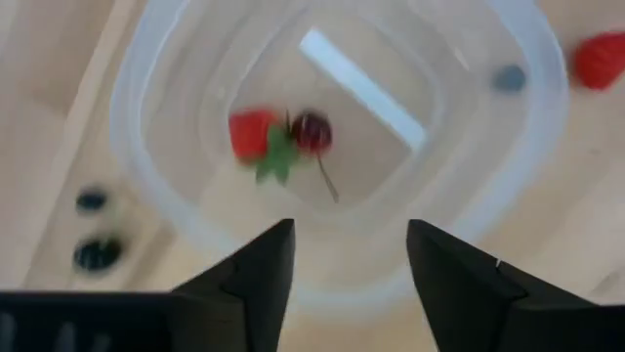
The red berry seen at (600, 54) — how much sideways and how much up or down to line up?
You'd go 0.128 m right and 0.060 m up.
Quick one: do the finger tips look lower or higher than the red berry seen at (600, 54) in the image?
The finger tips are lower in the image.
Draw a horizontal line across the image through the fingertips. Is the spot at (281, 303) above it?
No.
